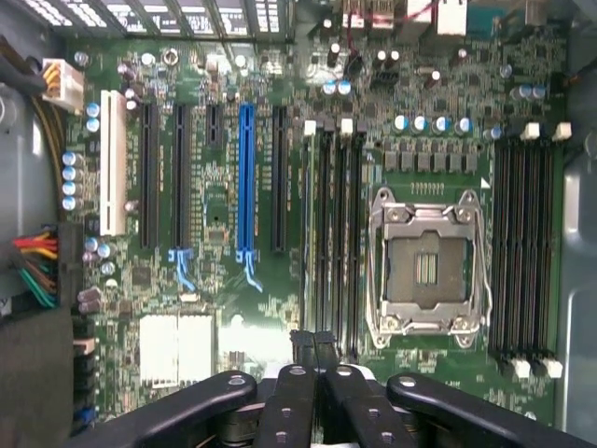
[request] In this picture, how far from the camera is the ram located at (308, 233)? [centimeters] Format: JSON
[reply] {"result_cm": 23.5}
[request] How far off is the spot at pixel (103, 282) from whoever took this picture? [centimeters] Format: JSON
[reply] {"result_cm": 23.5}
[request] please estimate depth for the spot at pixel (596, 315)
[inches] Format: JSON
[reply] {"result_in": 8.6}
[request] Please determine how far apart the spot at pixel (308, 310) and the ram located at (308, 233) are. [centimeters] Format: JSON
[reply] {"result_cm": 4.9}
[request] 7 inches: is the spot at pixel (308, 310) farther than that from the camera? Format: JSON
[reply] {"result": true}
